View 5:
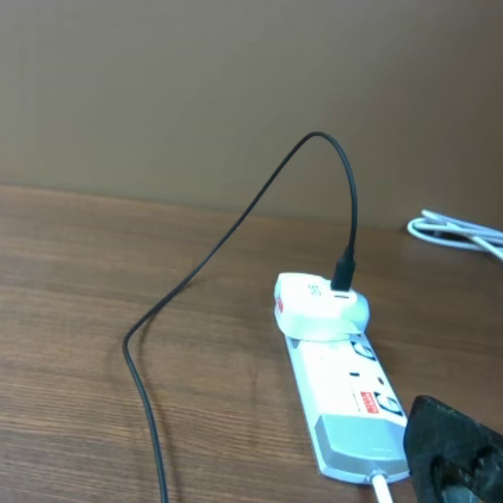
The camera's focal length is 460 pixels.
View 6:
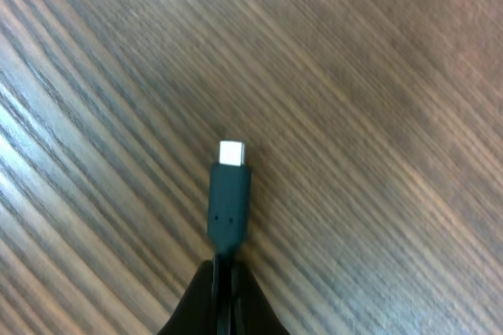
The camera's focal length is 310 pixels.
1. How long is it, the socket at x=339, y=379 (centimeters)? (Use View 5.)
15.2 centimetres
